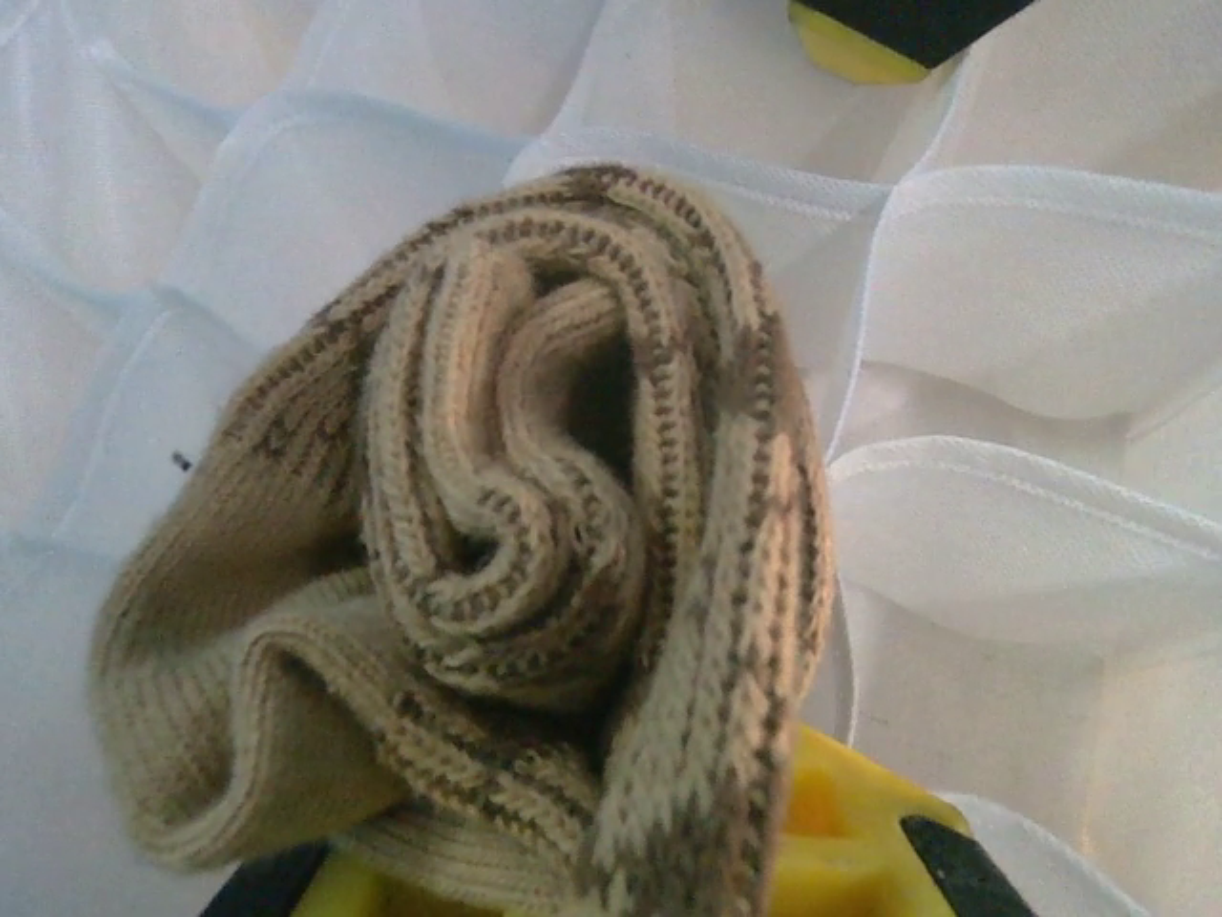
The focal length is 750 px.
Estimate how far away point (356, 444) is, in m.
0.069
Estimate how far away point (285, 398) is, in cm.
6.8
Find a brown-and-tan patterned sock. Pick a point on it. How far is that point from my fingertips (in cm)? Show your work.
Where the fingertips would meet: pixel (620, 730), depth ≈ 9.3 cm
Brown-and-tan patterned sock: pixel (478, 600), depth ≈ 5.7 cm
Forward = object depth − fingertip depth = 5.7 − 9.3 = -3.6 cm
Right of the fingertips ≈ -1.1 cm
Down from the fingertips ≈ -2.3 cm
Distance = √(forward² + right² + down²) = √((-3.6)² + (-1.1)² + (-2.3)²) = 4.4 cm
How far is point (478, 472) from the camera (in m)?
0.059
